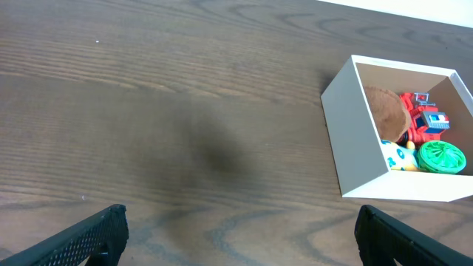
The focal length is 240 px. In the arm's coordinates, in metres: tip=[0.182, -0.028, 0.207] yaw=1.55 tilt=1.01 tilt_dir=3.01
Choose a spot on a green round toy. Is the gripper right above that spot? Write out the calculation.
Green round toy: pixel (442, 159)
Where the gripper would land: (202, 257)
Offset right in the image ~ 0.311 m
Offset up in the image ~ 0.119 m
Image right, in the arm's axes = (cos(yaw), sin(yaw)) = (cos(1.55), sin(1.55)) = (0.021, 1.000)
Image up, in the arm's axes = (-sin(yaw), cos(yaw)) = (-1.000, 0.021)
Move = offset right * image right + offset up * image up = 0.311 * (0.021, 1.000) + 0.119 * (-1.000, 0.021) = (-0.112, 0.313) m
Target = tip + move = (0.182, -0.028) + (-0.112, 0.313) = (0.070, 0.285) m
Distance to move = sqrt((-0.112)**2 + 0.313**2) = 0.332 m
Lined up (within 0.02 m)? 0.332 >= 0.02, so no
